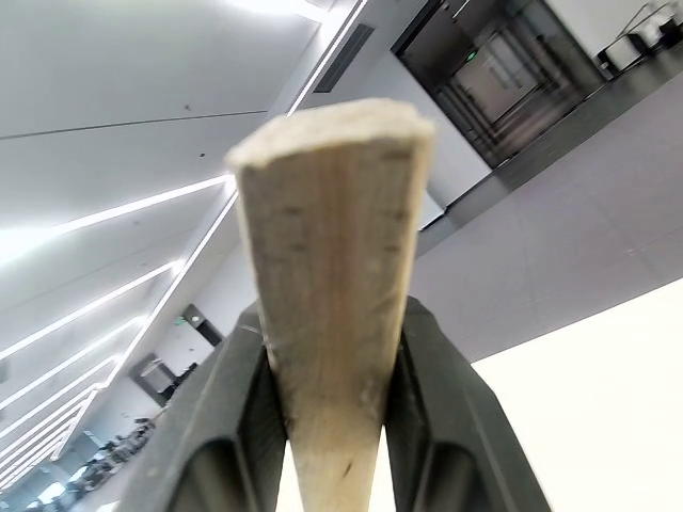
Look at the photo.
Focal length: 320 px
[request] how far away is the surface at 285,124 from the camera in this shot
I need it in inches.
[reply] 2.2
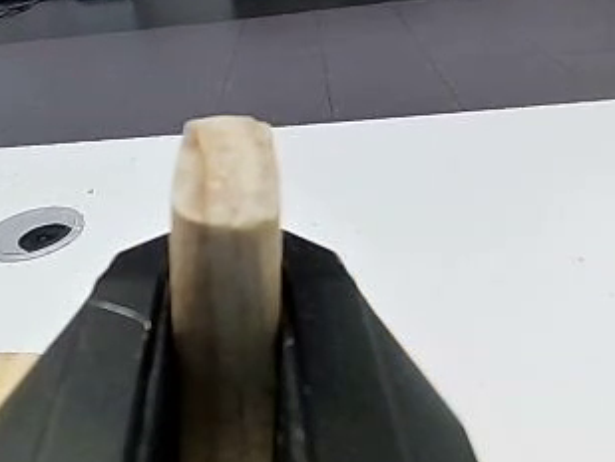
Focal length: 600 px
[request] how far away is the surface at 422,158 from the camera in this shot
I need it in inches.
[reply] 13.8
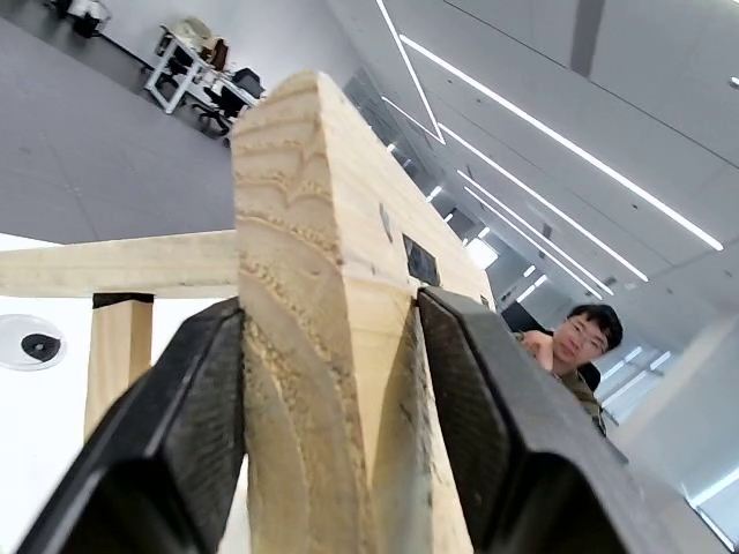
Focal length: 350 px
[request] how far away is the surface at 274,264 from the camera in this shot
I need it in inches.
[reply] 3.1
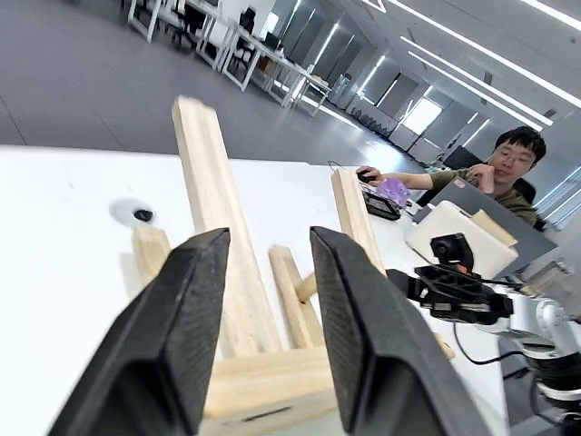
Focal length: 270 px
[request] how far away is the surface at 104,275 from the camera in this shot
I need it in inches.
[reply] 10.8
